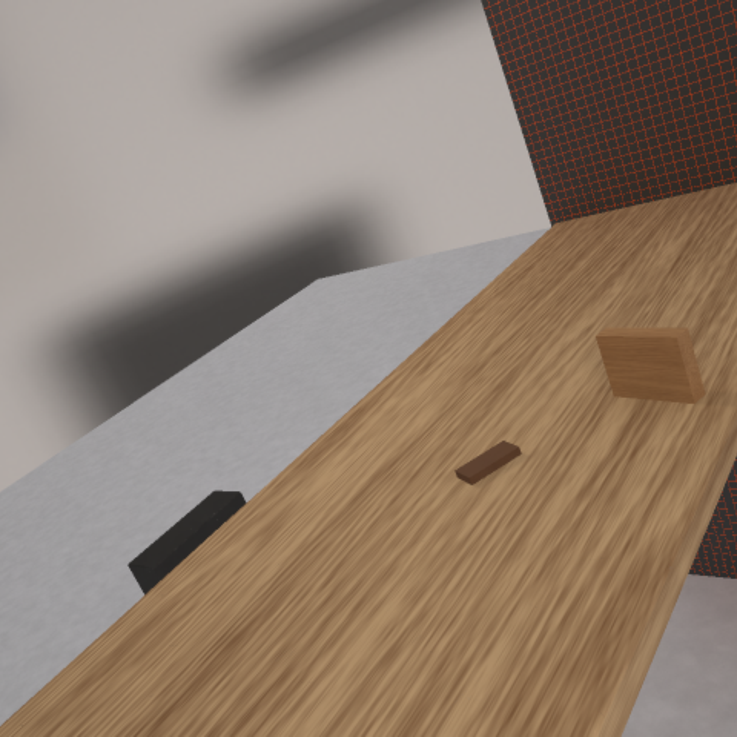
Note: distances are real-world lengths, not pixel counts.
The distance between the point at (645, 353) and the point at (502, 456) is 18.1 cm.
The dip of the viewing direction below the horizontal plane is 18°.
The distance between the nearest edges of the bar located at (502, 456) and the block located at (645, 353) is 13.2 cm.
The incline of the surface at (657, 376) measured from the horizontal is 90°.
